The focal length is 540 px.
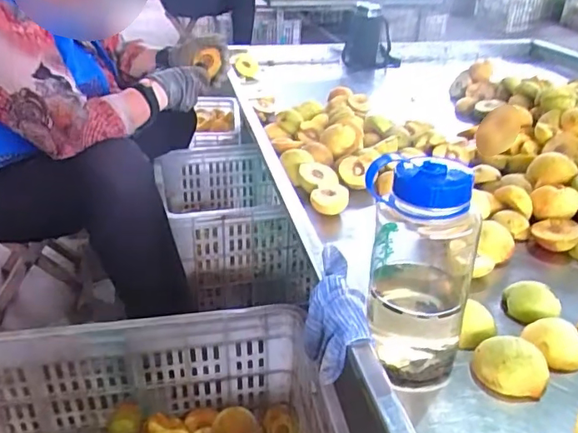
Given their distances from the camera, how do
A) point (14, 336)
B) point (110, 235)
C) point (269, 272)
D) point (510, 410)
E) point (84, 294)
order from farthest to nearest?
point (84, 294) → point (269, 272) → point (110, 235) → point (14, 336) → point (510, 410)

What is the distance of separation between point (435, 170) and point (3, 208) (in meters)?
0.868

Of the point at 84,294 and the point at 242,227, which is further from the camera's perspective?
the point at 84,294

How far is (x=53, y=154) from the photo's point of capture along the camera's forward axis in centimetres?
86.9

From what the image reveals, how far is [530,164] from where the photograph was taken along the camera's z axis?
2.728 ft

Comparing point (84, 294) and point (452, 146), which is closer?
point (452, 146)

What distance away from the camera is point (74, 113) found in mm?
836

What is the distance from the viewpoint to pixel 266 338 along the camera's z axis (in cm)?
83.4

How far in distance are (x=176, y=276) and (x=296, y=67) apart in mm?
793

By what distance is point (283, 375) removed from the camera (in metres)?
0.877

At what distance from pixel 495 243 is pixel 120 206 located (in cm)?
66.6

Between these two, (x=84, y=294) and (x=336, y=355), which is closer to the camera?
(x=336, y=355)

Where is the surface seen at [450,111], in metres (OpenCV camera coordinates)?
(0.361, -0.234, 1.214)

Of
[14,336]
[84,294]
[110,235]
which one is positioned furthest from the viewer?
[84,294]

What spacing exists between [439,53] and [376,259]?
4.196ft

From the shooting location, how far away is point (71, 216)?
40.24 inches

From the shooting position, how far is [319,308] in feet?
1.780

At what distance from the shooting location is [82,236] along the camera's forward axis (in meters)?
1.439

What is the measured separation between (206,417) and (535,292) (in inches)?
21.09

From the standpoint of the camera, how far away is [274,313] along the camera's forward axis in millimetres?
811

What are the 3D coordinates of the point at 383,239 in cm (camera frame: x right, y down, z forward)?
(9.1, 2.2, 51.9)

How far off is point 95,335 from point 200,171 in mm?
665

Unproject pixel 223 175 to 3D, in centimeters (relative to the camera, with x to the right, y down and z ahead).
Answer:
(-17.0, -10.7, 140.5)
